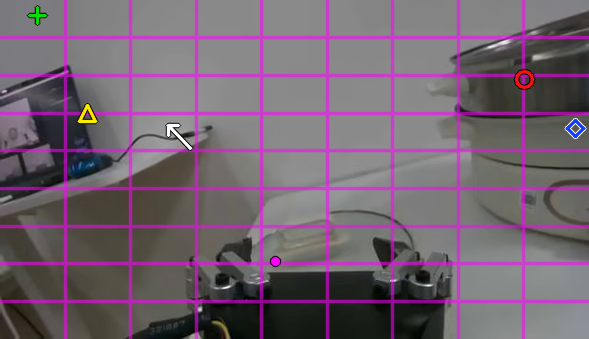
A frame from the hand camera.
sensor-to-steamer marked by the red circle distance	294 mm
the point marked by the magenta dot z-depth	454 mm
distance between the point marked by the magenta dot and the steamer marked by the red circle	378 mm
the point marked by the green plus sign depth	739 mm
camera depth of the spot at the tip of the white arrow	772 mm
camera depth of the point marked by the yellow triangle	799 mm
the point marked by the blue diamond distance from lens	278 mm
